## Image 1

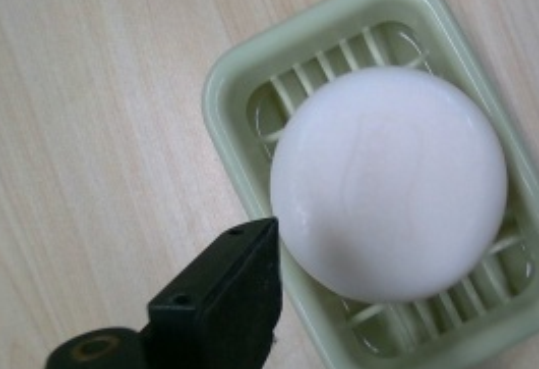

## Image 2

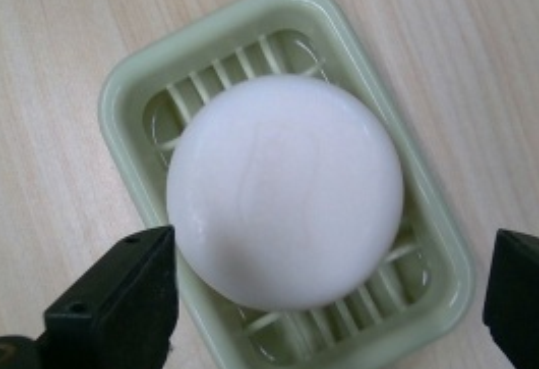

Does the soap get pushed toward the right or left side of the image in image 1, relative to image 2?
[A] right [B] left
A
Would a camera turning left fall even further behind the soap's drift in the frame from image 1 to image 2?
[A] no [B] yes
A
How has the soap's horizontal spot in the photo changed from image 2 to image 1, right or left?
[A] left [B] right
B
